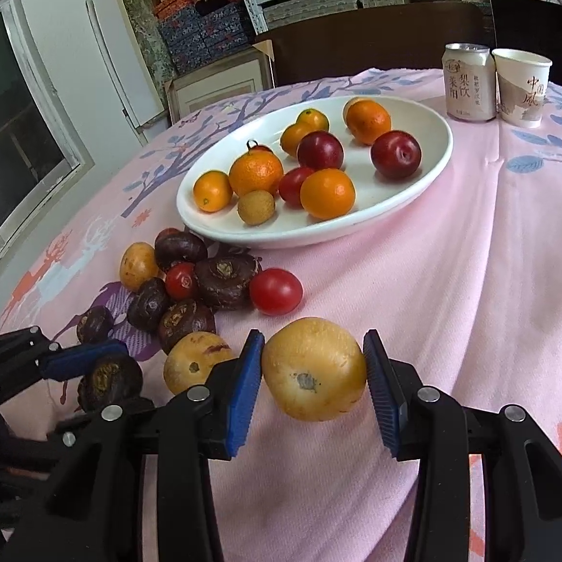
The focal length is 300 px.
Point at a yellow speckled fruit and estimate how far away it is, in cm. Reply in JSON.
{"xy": [314, 368], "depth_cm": 10.2}
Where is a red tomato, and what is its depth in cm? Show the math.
Pixel: (273, 289)
Edges: (257, 273), (293, 310)
Apparent span = sqrt((293 - 257)**2 + (310 - 273)**2) = 52 px
True span ~ 3.0 cm
Depth = focal length * true span / apparent span = 300 * 3.0 / 52 = 17.3 cm
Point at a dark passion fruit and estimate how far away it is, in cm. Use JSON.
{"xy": [222, 276], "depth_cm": 17.9}
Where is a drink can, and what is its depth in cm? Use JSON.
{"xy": [467, 64], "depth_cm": 23.8}
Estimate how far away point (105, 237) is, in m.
0.325
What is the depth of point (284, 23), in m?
0.943
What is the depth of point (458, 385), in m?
0.119
